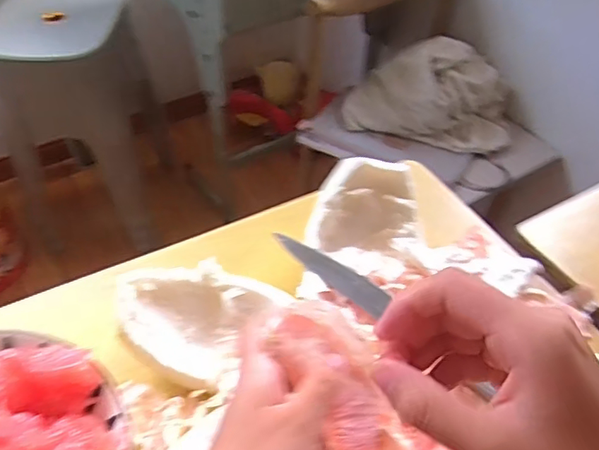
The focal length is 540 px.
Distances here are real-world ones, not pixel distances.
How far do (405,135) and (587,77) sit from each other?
1.648 feet

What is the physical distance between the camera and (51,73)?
45.32 inches

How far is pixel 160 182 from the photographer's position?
159.3cm

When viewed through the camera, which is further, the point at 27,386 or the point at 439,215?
the point at 439,215

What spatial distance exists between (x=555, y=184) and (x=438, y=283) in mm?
1071

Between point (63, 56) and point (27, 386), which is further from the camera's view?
point (63, 56)

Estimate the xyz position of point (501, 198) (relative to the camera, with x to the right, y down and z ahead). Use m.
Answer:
(0.452, -0.058, 1.193)

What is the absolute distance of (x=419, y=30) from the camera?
4.177 ft

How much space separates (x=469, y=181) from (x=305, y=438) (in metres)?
0.893

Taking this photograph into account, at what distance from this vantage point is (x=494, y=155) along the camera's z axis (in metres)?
1.133

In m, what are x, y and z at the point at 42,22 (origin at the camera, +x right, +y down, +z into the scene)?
(-0.534, -0.422, 1.127)

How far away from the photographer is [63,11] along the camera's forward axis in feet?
3.774

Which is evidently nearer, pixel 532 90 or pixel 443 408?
pixel 443 408

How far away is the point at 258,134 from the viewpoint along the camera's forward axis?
1772mm

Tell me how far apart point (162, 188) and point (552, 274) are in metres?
1.294

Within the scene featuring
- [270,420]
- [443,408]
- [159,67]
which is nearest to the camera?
[443,408]

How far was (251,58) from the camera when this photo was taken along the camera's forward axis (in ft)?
5.865

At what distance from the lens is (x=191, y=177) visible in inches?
65.33

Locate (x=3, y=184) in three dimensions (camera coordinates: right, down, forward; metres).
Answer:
(-0.711, -0.099, 1.309)

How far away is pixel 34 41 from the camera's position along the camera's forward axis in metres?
1.110

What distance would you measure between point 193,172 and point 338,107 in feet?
2.180

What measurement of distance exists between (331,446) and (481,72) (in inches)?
39.31

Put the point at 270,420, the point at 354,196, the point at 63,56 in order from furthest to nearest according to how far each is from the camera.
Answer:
the point at 63,56 → the point at 354,196 → the point at 270,420
